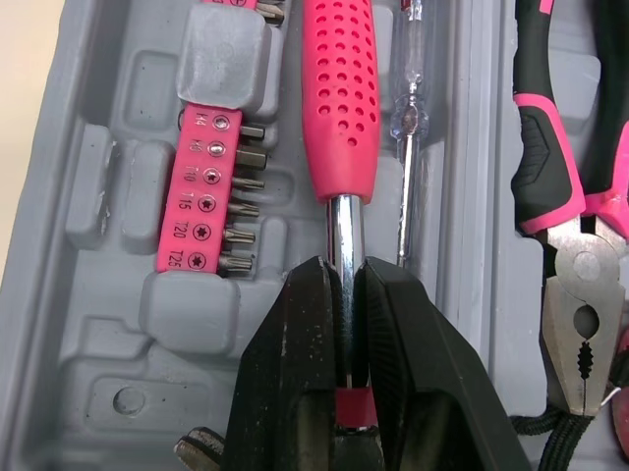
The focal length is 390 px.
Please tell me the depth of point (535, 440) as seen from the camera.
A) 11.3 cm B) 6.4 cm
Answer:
A) 11.3 cm
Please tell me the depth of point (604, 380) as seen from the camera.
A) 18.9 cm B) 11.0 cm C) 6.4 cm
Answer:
B) 11.0 cm
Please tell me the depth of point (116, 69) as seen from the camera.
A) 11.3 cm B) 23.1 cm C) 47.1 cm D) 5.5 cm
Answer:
A) 11.3 cm
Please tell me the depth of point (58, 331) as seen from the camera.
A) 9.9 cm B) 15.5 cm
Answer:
A) 9.9 cm
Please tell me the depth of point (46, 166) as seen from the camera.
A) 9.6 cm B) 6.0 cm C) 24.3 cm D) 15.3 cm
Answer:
A) 9.6 cm
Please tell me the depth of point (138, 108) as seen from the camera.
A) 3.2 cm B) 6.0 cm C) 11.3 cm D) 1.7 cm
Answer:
C) 11.3 cm
